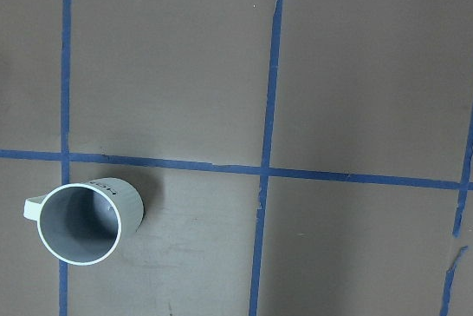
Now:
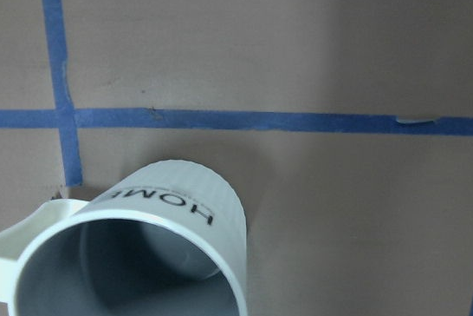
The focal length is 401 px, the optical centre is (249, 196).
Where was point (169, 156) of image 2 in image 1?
[109, 176]
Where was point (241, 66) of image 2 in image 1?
[143, 139]
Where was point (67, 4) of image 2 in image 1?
[71, 109]
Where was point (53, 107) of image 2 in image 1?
[60, 151]
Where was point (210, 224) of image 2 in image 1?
[113, 194]
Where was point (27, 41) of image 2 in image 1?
[52, 123]
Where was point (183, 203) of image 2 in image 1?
[104, 186]
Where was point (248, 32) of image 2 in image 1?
[146, 125]
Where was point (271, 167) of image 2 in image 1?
[156, 183]
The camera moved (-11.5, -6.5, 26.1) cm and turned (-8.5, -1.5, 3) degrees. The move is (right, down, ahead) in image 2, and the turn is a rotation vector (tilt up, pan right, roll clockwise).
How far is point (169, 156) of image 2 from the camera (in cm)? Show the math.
In image 1: (109, 176)
Lens distortion: small
With the camera's turn undone = (109, 176) rotated by (8.5, 1.5, -3) degrees = (116, 123)
Shift in x = 116 − 169 = -53 px
Pixels from centre = 116 − 249 = -133 px
Depth = (focal length × move right − pixels from centre × move ahead) / shift = (401 × (-11.5) − (-133) × 26.1) / (-53) = (-4611.5 − (-3471.3)) / (-53) = -1140.2 / (-53) = 21.5 cm
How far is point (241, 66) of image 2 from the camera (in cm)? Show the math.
In image 1: (143, 139)
Lens distortion: small
With the camera's turn undone = (143, 139) rotated by (8.5, 1.5, -3) degrees = (147, 83)
Shift in x = 147 − 241 = -94 px
Pixels from centre = 147 − 249 = -102 px
Depth = (focal length × move right − pixels from centre × move ahead) / shift = (401 × (-11.5) − (-102) × 26.1) / (-94) = (-4611.5 − (-2662.2)) / (-94) = -1949.3 / (-94) = 20.7 cm
